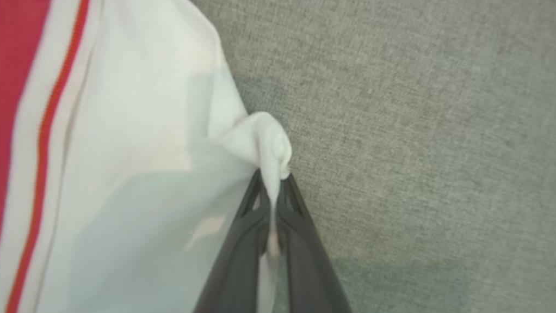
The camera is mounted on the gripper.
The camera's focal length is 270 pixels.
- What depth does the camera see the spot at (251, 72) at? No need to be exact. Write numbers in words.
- nine centimetres
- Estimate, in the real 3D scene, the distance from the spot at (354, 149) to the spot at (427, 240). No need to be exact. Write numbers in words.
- five centimetres
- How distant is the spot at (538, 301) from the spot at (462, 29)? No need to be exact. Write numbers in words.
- twelve centimetres
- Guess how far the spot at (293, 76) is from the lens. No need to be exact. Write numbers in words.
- nine centimetres
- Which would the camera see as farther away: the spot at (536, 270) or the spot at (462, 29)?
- the spot at (536, 270)
